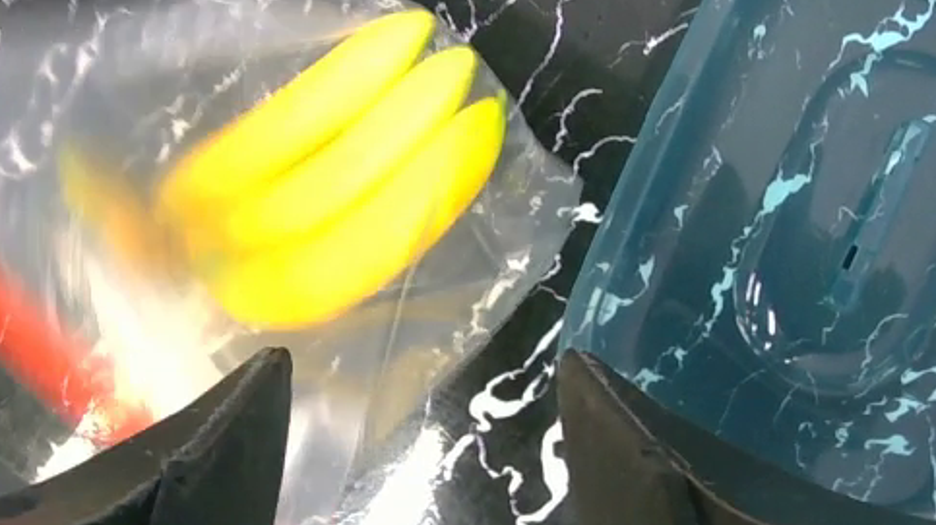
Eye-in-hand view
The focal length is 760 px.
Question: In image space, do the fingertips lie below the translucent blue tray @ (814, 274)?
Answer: Yes.

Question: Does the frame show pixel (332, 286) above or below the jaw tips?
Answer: Pixel (332, 286) appears above the jaw tips in the frame.

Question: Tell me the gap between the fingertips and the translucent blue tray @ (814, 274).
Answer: 0.303 meters in a straight line.

